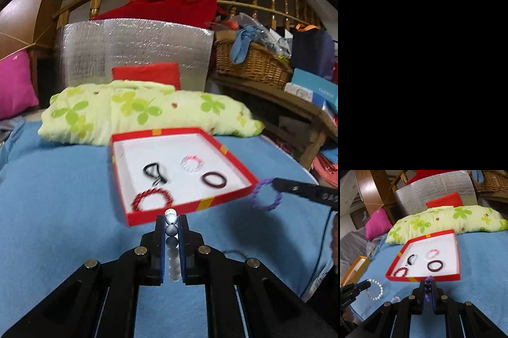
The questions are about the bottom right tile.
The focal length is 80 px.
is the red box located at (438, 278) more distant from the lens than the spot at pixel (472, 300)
yes
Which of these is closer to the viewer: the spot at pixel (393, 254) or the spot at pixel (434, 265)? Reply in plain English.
The closer one is the spot at pixel (434, 265).
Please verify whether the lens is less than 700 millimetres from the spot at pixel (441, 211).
yes
